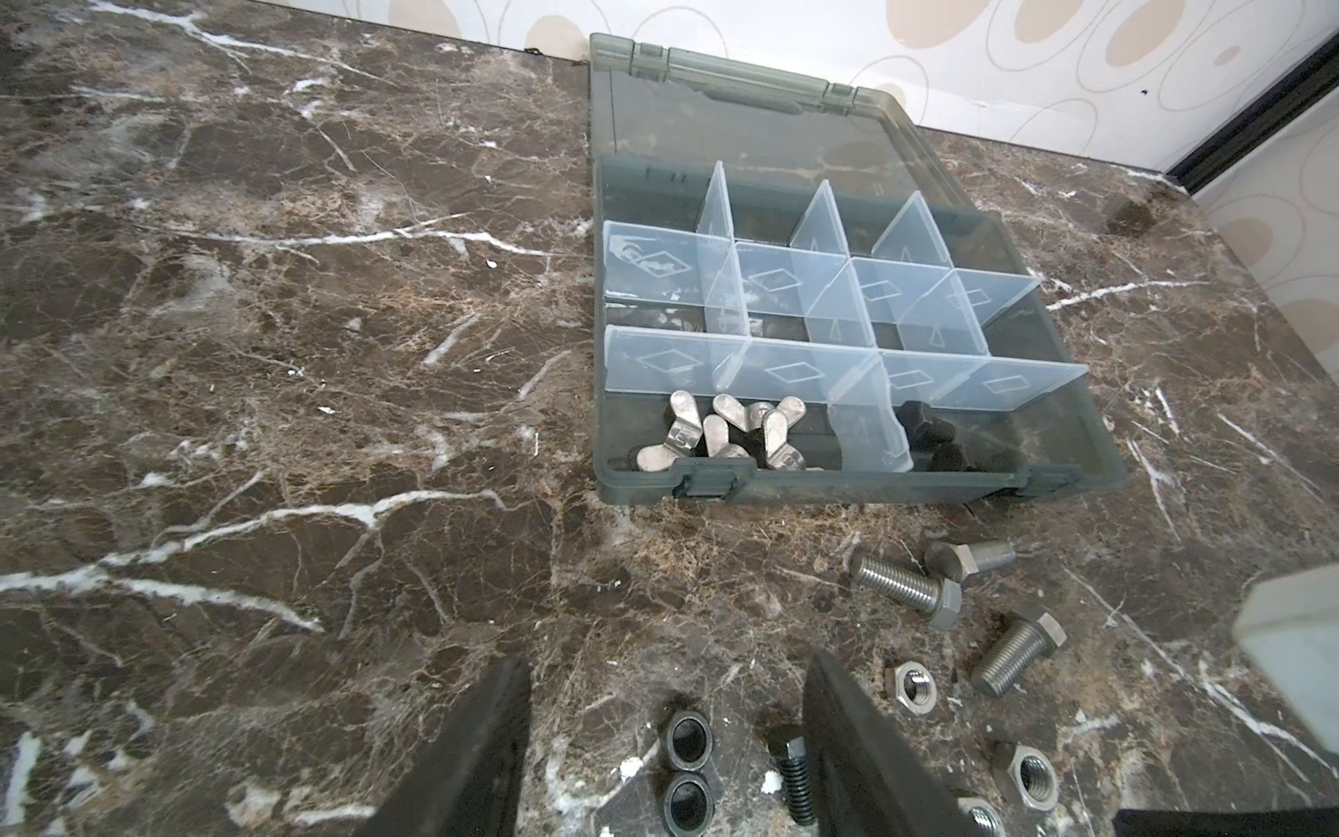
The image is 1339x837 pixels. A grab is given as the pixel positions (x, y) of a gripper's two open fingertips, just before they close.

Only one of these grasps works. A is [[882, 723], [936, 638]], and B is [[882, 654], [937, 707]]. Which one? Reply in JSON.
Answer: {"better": "B", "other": "blocked"}

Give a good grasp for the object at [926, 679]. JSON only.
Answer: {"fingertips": [[896, 705], [924, 652]]}

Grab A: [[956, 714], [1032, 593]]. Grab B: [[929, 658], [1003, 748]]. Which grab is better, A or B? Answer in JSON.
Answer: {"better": "A", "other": "misses"}

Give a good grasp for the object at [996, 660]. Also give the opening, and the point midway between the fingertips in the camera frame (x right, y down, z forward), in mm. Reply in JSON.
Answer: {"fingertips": [[976, 622], [1031, 690]], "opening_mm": 38, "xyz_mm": [179, 118, 247]}

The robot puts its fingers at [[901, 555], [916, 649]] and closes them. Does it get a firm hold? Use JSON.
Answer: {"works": true}

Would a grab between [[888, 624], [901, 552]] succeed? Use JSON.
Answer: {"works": true}

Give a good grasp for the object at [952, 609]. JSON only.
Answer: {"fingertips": [[891, 548], [895, 630]]}

